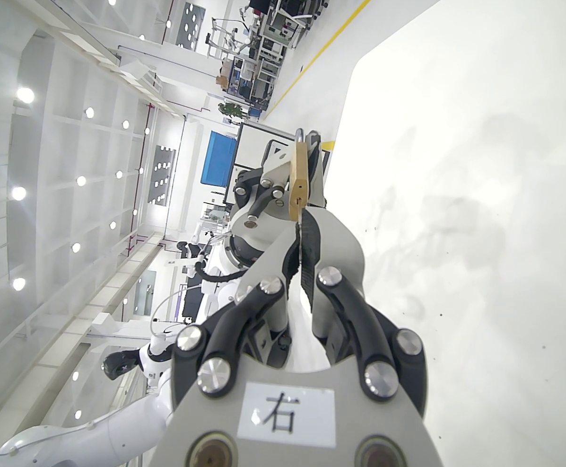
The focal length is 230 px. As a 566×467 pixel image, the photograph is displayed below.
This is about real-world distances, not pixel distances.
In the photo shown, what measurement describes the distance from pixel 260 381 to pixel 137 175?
696.1cm

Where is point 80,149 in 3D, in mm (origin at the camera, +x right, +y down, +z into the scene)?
(-3676, -1523, 3940)

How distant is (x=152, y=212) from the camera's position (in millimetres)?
5980

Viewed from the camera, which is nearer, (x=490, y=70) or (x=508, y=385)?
(x=508, y=385)

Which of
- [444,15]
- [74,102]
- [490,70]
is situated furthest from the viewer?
[74,102]

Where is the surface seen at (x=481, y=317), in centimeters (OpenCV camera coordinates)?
(18.0, 7.6, 19.1)

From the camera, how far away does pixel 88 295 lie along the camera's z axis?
476.8 cm

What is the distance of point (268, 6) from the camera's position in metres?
3.607

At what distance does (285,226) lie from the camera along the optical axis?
20.6cm

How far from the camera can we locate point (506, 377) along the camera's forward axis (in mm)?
166

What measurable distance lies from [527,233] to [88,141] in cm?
576.9

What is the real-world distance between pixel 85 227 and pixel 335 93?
518.5cm

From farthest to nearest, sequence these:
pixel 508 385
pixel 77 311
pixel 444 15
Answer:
1. pixel 77 311
2. pixel 444 15
3. pixel 508 385

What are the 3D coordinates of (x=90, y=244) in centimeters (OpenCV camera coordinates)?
(-403.4, 23.2, 469.9)

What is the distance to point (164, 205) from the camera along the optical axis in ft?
19.748

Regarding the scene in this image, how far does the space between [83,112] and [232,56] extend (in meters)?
3.382

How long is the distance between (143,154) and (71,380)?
4.954 meters

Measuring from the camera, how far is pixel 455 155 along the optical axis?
232 millimetres

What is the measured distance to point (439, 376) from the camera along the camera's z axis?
0.223 m

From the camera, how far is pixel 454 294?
21.9 centimetres

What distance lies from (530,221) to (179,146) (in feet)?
22.100

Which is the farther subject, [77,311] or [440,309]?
[77,311]
